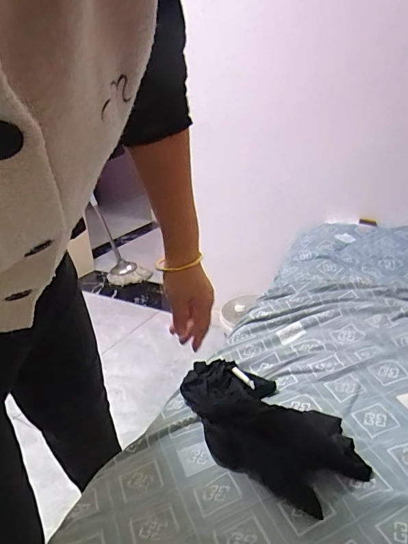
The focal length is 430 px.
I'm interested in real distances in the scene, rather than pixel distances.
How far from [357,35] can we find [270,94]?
44.3 cm

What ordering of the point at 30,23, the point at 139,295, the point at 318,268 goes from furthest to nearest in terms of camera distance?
the point at 139,295, the point at 318,268, the point at 30,23

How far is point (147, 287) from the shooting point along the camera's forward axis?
2477mm

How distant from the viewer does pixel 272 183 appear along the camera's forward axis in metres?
1.74

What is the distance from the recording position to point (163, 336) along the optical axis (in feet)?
6.15

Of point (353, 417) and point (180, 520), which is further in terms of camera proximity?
point (353, 417)

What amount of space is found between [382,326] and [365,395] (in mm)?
236

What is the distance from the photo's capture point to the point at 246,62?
1814mm

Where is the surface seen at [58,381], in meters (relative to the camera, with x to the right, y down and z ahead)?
(-0.247, 0.186, 0.728)

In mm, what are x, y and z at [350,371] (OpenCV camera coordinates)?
(270, 183, 788)

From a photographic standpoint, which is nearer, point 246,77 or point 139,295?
point 246,77

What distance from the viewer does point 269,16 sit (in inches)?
65.07

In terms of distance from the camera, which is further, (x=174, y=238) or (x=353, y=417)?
(x=353, y=417)

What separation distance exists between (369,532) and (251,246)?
1236 mm

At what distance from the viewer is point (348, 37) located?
57.42 inches

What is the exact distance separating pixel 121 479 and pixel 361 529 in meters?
0.33

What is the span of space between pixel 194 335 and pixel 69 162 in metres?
0.37

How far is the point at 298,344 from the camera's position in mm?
893

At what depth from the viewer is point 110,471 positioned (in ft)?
2.14

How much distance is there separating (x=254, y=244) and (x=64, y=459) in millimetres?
1074

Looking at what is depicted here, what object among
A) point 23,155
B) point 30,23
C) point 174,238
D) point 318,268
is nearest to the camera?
point 30,23

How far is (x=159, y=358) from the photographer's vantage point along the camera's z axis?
1755 millimetres

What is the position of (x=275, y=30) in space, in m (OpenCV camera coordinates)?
(0.277, -0.934, 1.661)
